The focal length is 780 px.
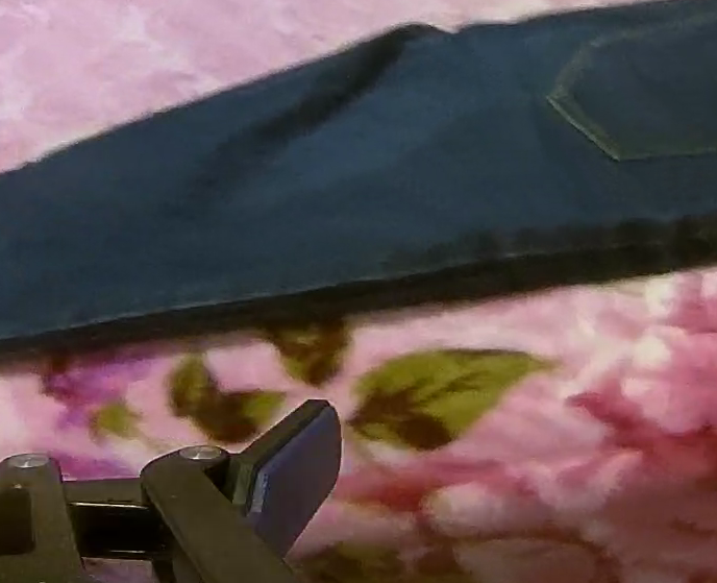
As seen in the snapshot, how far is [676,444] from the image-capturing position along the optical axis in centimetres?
27.3

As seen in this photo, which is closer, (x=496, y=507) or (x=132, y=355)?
(x=496, y=507)

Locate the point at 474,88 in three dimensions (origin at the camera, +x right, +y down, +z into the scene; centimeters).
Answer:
(6.6, -11.8, 44.0)

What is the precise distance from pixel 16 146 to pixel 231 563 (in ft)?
1.904

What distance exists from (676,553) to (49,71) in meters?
0.655

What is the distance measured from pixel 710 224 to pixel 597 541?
0.487 feet

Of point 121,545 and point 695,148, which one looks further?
point 695,148

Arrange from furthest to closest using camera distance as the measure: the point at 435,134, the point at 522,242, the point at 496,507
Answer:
the point at 435,134 → the point at 522,242 → the point at 496,507

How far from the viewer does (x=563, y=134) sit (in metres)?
0.388

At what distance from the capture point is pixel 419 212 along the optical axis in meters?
0.372

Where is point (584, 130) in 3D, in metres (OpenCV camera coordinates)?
(0.115, -0.083, 0.385)

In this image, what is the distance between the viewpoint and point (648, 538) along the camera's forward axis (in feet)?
0.942

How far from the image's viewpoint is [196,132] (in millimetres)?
474

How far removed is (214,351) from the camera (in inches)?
14.03

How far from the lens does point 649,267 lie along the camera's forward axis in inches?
12.93

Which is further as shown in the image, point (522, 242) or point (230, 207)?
point (230, 207)

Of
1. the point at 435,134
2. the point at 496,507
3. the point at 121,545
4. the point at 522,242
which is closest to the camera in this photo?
the point at 121,545

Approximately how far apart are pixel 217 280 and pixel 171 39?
1.234 ft

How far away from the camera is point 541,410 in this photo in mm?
292

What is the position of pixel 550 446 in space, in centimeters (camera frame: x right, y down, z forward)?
(7.1, 5.9, 28.4)

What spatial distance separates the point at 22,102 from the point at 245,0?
22.8 cm

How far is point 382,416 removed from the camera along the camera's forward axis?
309mm

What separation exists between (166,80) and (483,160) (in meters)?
0.322
